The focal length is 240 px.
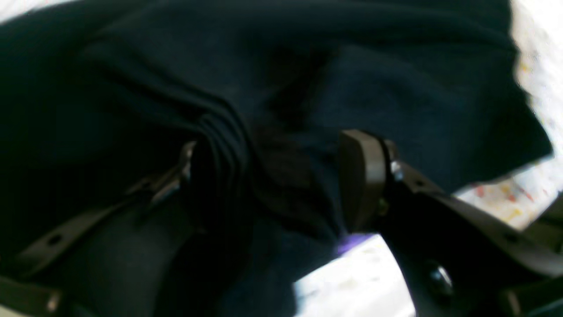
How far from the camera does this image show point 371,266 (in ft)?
0.633

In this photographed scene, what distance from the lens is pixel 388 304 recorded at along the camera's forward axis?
197mm

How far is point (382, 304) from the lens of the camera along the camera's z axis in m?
0.195

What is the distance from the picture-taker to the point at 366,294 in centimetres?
19.2

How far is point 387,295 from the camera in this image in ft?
0.644
